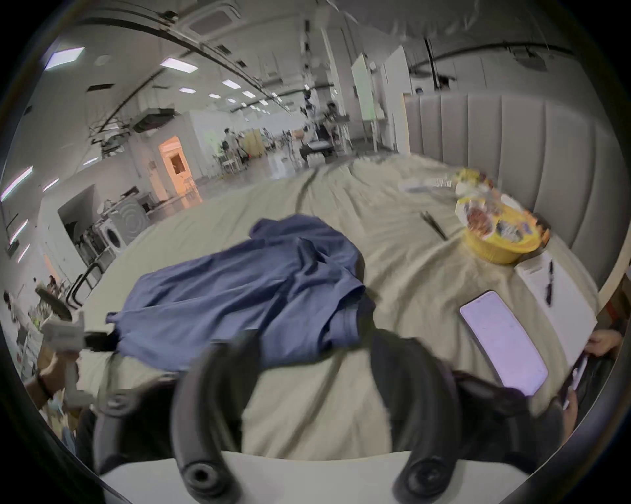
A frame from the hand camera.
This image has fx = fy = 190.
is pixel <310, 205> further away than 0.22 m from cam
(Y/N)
Y

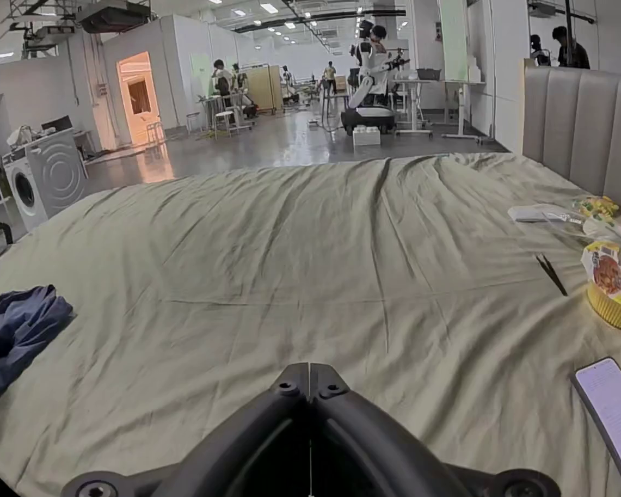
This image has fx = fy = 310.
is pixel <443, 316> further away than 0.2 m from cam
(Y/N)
Y

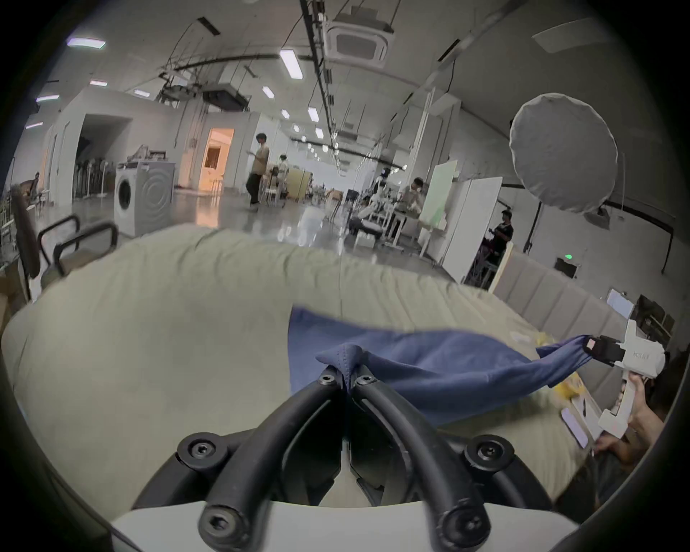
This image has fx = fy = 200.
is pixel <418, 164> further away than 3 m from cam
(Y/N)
Y

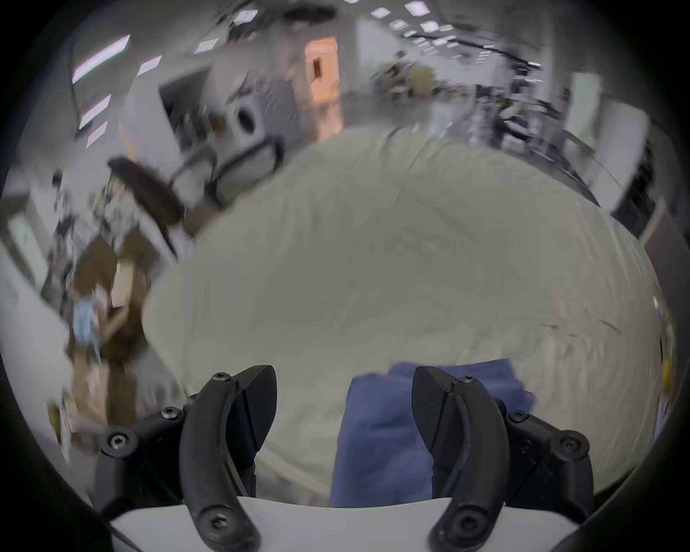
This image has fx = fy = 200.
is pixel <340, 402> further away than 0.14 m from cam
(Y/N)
Y

